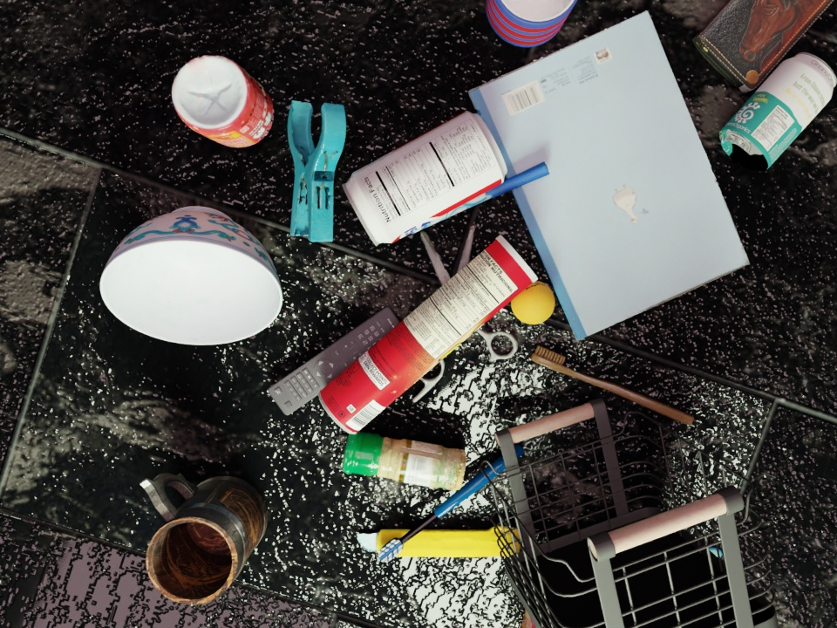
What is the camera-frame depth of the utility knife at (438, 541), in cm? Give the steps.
Edge pixels: (360, 544), (519, 543)
Real size across the line of sight ≈ 15.0 cm
Size in the image = √((519 − 360)² + (544 − 543)²) = 159 px
Focal length ≈ 800 px
Distance = focal length × real size ÷ size in the image = 800 × 15.0 ÷ 159 = 75.5 cm
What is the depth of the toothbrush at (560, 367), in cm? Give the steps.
Edge pixels: (534, 352), (694, 420)
Real size across the line of sight ≈ 16.5 cm
Size in the image = √((694 − 534)² + (420 − 352)²) = 174 px
Distance = focal length × real size ÷ size in the image = 800 × 16.5 ÷ 174 = 75.9 cm
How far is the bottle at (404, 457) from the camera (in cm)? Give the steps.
Edge pixels: (344, 451), (464, 471)
Real size across the line of sight ≈ 11.2 cm
Size in the image = √((464 − 344)² + (471 − 451)²) = 122 px
Distance = focal length × real size ÷ size in the image = 800 × 11.2 ÷ 122 = 73.4 cm
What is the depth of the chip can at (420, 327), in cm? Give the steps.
Edge pixels: (330, 418), (520, 256)
Real size across the line of sight ≈ 22.1 cm
Size in the image = √((520 − 330)² + (418 − 256)²) = 250 px
Distance = focal length × real size ÷ size in the image = 800 × 22.1 ÷ 250 = 70.7 cm
